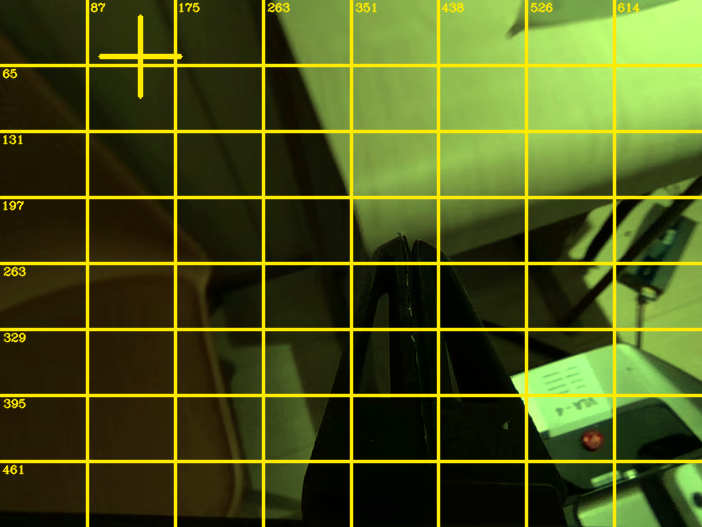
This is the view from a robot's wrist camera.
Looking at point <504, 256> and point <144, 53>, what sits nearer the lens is point <144, 53>.
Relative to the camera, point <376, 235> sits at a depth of 11.0 inches.
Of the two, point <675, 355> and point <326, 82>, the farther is point <675, 355>.
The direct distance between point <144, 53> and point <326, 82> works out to 14.4 inches.
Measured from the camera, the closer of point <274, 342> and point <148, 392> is point <148, 392>.
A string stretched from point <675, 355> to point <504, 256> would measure 16.4 inches.
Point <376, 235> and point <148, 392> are 15.0 inches apart.
